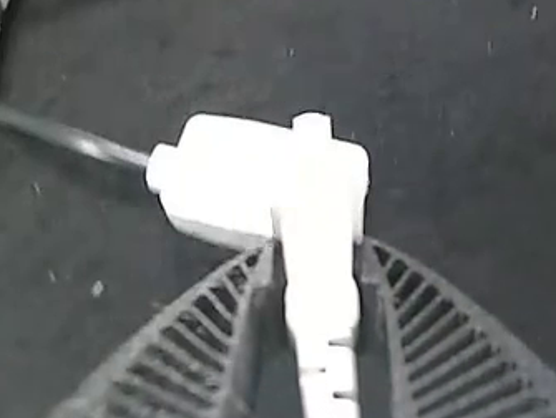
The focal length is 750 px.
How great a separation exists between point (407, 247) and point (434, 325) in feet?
0.32

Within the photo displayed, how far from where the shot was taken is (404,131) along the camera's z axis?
21.3 centimetres

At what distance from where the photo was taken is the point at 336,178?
12.0cm

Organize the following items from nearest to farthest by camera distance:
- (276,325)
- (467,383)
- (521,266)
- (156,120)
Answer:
(467,383) → (276,325) → (521,266) → (156,120)

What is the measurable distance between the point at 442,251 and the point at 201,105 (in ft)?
0.27

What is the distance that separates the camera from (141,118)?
223mm

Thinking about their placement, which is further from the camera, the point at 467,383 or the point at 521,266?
the point at 521,266

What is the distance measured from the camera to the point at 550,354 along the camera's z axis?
18.6 cm

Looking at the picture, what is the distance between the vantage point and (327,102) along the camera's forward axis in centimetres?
21.8

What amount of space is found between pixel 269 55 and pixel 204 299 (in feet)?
0.42

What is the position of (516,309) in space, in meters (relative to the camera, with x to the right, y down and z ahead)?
(0.061, 0.026, 0.191)

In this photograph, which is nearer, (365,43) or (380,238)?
(380,238)

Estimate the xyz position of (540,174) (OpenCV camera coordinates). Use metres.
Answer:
(0.073, -0.009, 0.203)

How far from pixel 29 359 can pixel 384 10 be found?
0.455 ft

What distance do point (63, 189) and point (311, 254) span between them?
117 mm

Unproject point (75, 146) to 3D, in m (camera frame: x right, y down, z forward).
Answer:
(-0.057, -0.018, 0.222)

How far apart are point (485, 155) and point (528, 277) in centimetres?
3.7

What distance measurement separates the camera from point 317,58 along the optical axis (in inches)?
8.84

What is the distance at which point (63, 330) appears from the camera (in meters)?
0.20

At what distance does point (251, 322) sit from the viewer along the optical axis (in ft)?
0.35

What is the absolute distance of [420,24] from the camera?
225 mm

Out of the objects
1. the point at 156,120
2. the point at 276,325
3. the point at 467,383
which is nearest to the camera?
the point at 467,383
